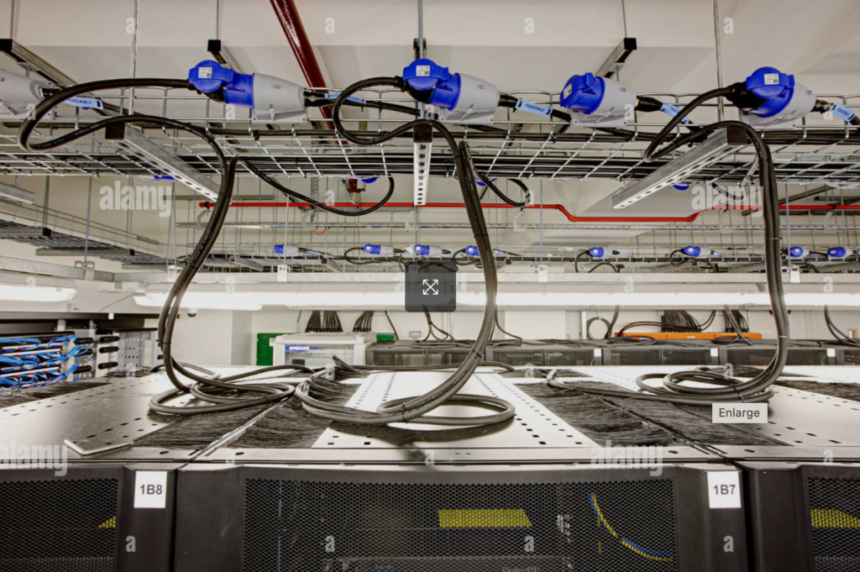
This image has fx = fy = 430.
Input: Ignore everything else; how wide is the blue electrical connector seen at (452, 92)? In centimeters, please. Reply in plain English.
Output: The physical width of the blue electrical connector seen at (452, 92) comes out to 8.4 cm.
